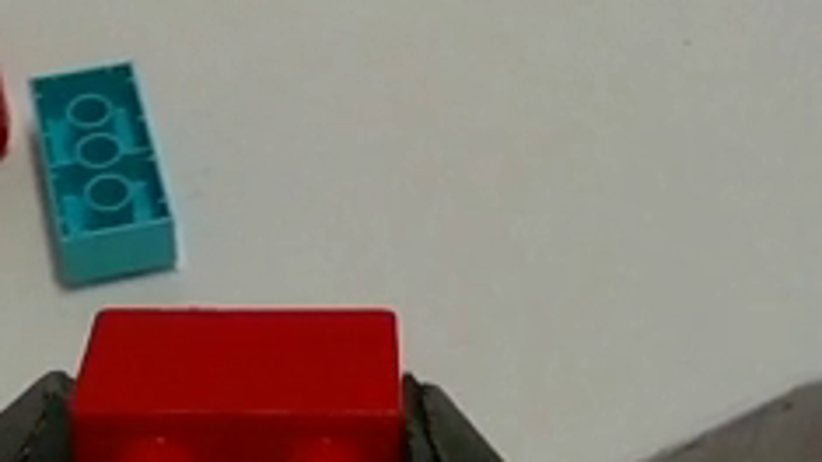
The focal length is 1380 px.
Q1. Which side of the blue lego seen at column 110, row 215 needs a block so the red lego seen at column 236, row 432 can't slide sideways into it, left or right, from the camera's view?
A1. Right

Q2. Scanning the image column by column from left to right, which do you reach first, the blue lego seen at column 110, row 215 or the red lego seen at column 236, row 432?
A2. The blue lego

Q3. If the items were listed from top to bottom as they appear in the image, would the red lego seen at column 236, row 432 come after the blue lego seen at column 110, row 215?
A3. Yes

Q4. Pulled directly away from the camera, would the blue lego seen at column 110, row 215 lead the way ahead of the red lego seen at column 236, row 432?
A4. Yes

